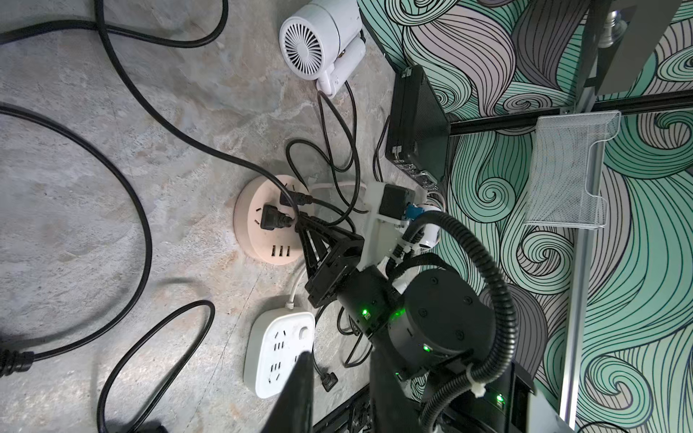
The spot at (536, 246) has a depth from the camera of 69.7 centimeters.
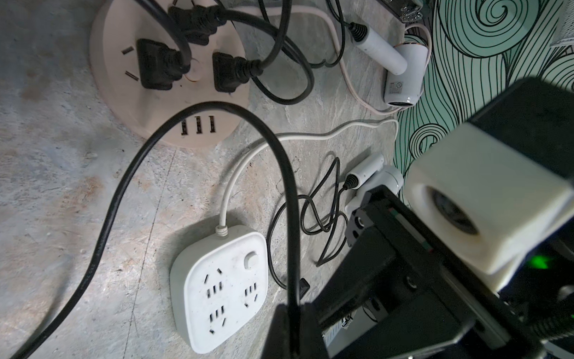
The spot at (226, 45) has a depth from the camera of 19.3 centimeters.
